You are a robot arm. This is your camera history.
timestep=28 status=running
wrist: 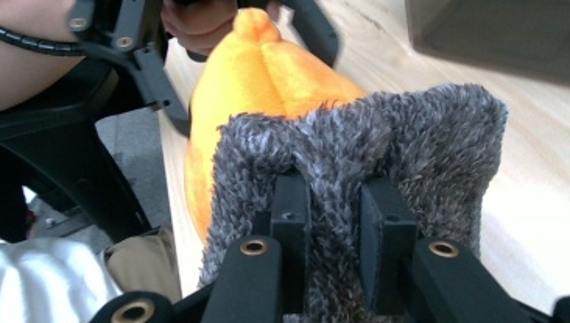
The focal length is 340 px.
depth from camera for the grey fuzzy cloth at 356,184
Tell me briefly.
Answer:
It's about 8.7cm away.
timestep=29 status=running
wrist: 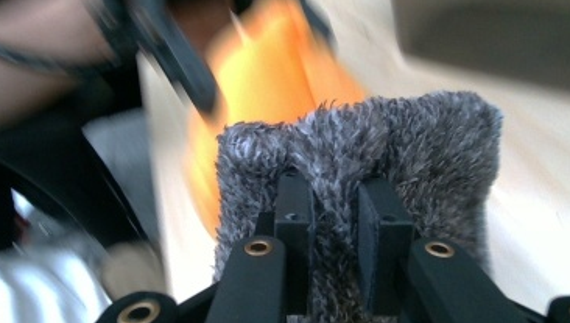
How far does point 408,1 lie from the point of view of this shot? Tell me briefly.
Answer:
That's 30.3cm.
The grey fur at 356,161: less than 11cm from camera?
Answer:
Yep
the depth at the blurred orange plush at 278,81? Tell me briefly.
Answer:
I'd say 14.1cm.
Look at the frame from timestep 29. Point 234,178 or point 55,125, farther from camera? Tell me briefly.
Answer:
I think point 55,125.
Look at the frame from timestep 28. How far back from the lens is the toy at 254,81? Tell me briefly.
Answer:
About 12.1cm.
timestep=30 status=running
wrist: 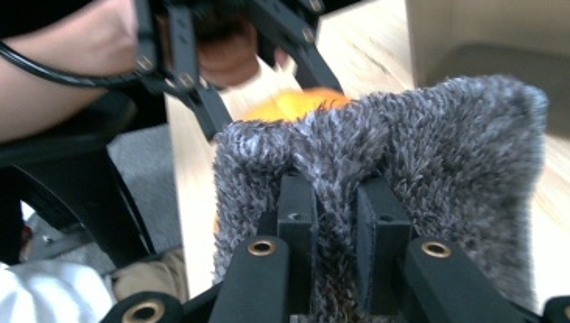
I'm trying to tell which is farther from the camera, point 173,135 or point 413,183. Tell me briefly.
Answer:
Point 173,135 is the more distant one.
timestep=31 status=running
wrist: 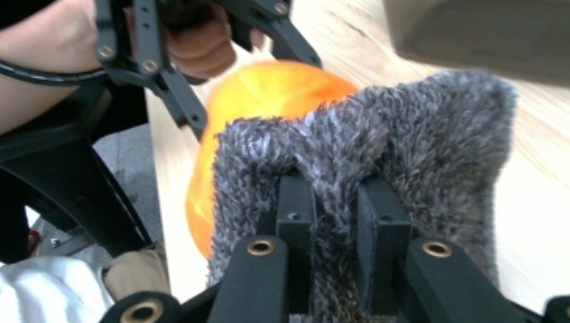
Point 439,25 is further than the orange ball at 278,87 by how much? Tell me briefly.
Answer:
Roughly 21.5cm farther from the camera.
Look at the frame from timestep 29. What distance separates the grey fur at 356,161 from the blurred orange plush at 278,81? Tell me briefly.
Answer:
6.8cm
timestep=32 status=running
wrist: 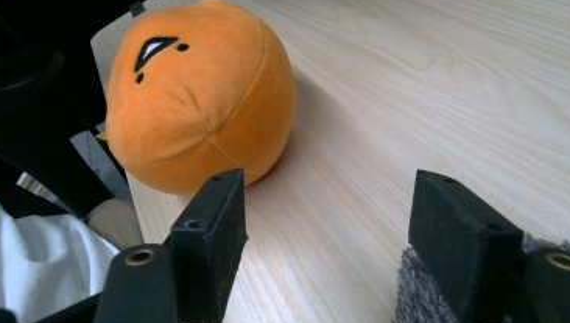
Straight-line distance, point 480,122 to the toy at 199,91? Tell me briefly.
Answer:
Close to 16.1cm.
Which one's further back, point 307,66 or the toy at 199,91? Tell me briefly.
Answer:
point 307,66
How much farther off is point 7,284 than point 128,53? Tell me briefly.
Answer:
By about 8.7cm.
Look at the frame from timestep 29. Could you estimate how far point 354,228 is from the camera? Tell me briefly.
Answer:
It's 8.6cm away.
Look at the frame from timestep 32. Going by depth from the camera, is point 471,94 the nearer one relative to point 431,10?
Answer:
Yep
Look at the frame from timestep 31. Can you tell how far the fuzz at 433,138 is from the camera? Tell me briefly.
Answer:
The depth is 9.3cm.
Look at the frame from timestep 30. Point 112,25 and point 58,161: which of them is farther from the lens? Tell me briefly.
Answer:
Point 58,161 sits farther back.
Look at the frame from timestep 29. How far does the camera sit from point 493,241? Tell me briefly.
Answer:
About 19.6cm from the camera.
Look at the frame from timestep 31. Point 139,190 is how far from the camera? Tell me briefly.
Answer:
137.1cm, roughly.
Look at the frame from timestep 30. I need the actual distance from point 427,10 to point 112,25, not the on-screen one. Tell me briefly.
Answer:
Best guess: 27.8cm.
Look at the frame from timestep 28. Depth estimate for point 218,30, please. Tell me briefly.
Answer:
Roughly 20.3cm.
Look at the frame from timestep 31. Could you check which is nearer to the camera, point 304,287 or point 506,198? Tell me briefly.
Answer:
I'd say point 304,287.
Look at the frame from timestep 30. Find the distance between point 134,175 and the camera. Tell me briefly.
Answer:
The depth is 145.1cm.
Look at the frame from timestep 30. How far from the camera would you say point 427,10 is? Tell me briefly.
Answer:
Approximately 30.7cm.
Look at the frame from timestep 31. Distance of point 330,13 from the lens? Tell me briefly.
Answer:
I'd estimate 42.9cm.
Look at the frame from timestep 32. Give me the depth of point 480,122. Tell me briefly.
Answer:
19.8cm, roughly.
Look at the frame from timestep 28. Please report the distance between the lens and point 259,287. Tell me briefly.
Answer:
It's roughly 5.8cm from the lens.
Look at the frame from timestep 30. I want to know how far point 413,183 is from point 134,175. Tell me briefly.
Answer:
Straight line: 151.6cm.
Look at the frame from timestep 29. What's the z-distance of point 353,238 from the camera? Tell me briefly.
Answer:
Close to 8.6cm.
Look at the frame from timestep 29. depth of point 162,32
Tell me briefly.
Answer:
14.3cm from the camera.
